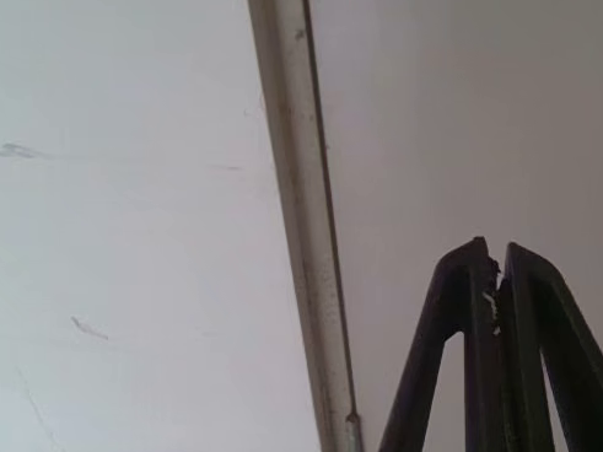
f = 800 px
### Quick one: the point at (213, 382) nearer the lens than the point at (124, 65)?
nope

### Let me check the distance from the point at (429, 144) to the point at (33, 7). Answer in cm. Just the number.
30.5

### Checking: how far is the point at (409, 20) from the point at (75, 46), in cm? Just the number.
24.8

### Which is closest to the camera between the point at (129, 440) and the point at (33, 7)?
point at (33, 7)

